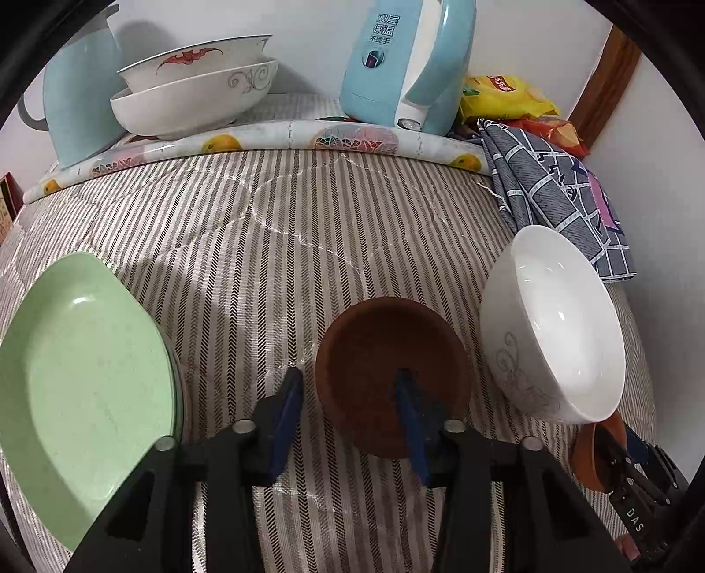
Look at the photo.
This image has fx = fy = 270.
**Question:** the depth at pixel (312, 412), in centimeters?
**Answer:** around 12.3cm

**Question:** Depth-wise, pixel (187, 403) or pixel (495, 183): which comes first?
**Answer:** pixel (187, 403)

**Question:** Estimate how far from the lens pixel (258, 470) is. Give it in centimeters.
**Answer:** around 6.2cm

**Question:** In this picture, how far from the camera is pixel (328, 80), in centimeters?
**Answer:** around 29.4cm

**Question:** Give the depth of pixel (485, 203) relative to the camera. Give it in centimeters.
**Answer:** around 23.4cm

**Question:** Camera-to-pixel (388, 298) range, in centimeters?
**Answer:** around 12.6cm

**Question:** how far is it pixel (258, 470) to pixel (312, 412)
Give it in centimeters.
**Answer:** around 6.2cm

